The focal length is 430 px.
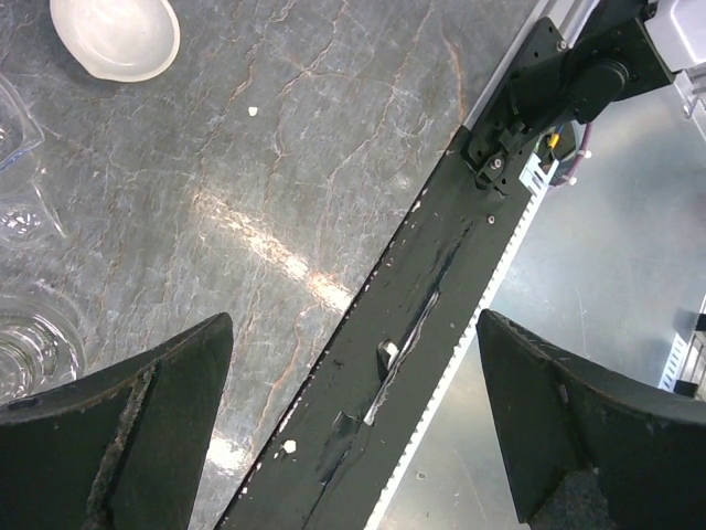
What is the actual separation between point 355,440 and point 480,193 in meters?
0.25

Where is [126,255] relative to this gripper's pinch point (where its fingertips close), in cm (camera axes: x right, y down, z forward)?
(-14.6, -2.6, 12.4)

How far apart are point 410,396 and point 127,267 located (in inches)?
9.78

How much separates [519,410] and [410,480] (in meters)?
0.31

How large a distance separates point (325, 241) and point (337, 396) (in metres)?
0.12

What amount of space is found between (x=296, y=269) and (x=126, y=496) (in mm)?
251

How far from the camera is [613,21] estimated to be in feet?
1.05

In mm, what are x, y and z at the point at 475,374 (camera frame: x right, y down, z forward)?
(113, 105, 419)

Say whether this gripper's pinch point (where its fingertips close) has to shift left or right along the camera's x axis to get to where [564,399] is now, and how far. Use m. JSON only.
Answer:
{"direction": "right", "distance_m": 0.043}

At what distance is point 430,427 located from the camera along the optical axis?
1.287ft

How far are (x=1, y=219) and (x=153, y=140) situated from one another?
96 millimetres

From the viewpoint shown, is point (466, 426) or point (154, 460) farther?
point (466, 426)

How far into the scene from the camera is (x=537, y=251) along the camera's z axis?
1.520 ft

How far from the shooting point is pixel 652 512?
0.212ft

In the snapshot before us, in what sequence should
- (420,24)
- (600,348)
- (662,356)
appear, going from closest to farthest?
1. (420,24)
2. (600,348)
3. (662,356)

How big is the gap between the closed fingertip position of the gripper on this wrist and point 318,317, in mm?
193

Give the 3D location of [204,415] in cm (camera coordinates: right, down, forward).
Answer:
(-4.4, 4.2, 12.3)

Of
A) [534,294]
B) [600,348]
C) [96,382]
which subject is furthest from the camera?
[600,348]

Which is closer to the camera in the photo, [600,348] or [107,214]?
[107,214]

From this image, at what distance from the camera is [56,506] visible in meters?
0.07

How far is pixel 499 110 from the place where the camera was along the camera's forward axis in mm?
420

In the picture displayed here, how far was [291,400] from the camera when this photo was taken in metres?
0.33

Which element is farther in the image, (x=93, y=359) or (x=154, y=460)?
(x=93, y=359)

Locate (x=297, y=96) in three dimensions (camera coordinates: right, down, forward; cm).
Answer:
(-4.7, -13.0, 32.9)

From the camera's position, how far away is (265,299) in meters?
0.32

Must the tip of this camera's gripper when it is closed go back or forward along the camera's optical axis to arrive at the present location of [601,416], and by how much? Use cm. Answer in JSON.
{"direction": "back", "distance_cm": 7.6}

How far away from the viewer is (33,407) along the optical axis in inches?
2.77
